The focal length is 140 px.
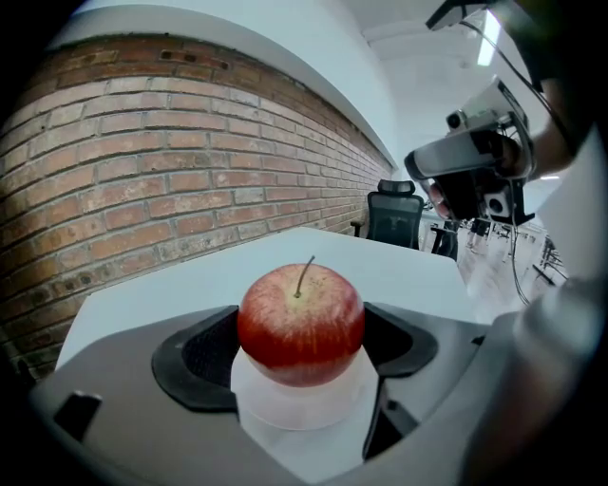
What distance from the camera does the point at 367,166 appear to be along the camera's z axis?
1262 millimetres

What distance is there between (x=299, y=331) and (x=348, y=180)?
1.082m

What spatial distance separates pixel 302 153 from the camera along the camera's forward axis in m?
0.582

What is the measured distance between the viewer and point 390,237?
1117 millimetres

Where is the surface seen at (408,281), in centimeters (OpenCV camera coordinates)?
(20.3, 7.8, 23.5)

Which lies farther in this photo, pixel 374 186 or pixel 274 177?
pixel 374 186

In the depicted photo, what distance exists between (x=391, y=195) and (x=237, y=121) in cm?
131.1

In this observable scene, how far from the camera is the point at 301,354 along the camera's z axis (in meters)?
0.068

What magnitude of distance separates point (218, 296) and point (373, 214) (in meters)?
1.318

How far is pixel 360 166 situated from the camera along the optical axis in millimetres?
1122

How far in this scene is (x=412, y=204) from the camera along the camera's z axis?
1.049 metres

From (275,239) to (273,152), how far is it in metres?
0.323

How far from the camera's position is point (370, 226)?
122.1cm

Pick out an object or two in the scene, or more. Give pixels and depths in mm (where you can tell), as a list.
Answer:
- red apple (300, 322): 73 mm
- small white plate (298, 410)
- brick wall (143, 160)

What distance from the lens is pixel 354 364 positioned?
0.386ft

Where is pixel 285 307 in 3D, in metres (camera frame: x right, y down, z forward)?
(-0.010, 0.039, 0.080)

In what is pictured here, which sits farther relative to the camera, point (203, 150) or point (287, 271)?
point (203, 150)

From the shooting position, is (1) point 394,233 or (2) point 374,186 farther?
(2) point 374,186
